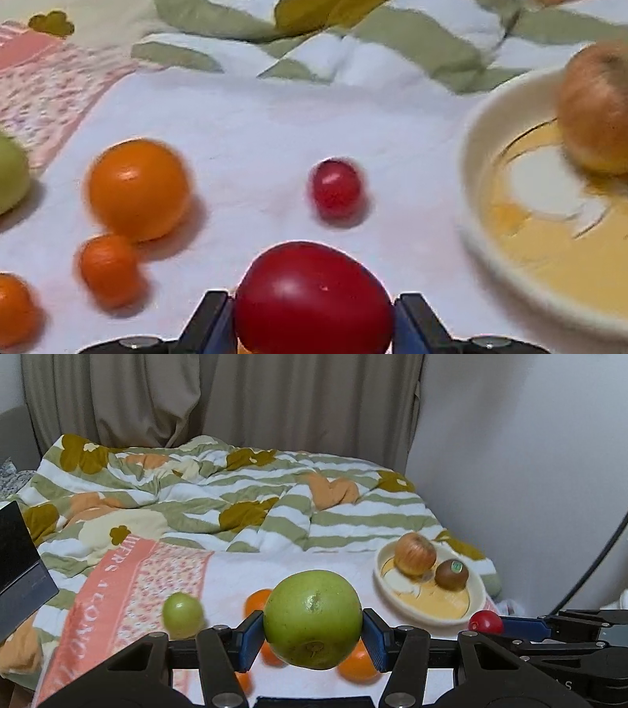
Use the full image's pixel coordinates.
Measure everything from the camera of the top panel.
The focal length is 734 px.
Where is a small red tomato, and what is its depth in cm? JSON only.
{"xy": [335, 188], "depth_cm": 38.3}
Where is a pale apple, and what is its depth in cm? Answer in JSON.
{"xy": [615, 109], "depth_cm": 34.8}
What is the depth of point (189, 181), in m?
0.388
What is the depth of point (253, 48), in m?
0.884
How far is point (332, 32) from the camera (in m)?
0.809
